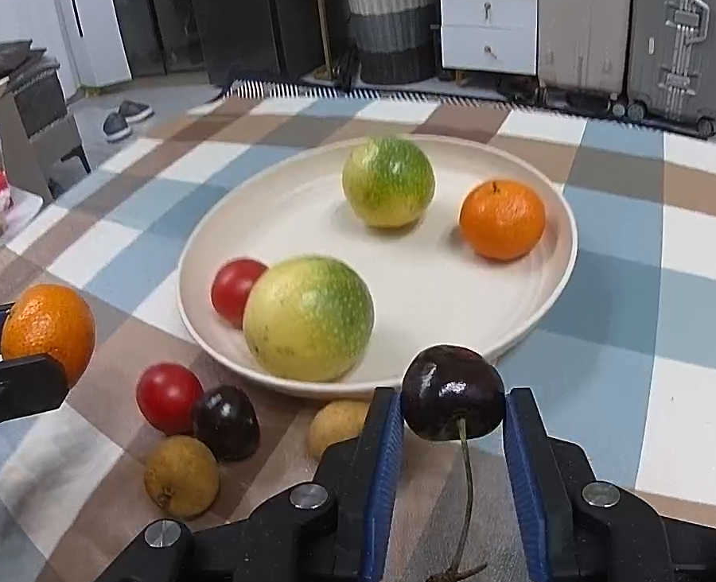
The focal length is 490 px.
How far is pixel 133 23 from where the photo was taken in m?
2.293

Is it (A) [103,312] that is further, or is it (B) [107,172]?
(B) [107,172]

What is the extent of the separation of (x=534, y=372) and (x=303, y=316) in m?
0.094

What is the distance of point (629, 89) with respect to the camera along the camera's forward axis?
4.195ft

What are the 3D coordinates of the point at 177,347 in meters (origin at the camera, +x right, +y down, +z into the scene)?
(-0.092, 0.028, 0.234)

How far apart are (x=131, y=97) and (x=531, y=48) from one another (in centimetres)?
221.5

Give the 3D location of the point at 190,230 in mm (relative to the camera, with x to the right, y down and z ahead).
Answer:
(-114, -39, 315)

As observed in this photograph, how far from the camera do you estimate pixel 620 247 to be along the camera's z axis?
9.15 inches

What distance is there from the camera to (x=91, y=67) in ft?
8.871

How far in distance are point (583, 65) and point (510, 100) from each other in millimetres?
288

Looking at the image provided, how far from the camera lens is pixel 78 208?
1.274 feet

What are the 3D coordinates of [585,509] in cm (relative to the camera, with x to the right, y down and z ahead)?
(3.7, 3.8, 7.0)

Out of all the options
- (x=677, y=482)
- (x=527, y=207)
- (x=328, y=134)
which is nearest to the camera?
(x=677, y=482)

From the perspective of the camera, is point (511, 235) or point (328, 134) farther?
point (328, 134)

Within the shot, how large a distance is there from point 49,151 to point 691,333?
1.910 m

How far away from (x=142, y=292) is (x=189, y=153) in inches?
7.68

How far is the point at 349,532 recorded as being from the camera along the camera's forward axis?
75 millimetres

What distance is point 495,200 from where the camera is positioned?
0.219 metres

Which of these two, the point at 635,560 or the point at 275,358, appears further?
the point at 275,358

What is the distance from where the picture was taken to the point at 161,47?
7.628 feet

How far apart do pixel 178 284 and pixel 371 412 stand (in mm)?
147

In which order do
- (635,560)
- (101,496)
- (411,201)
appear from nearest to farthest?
(635,560) < (101,496) < (411,201)

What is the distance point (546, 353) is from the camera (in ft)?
0.631
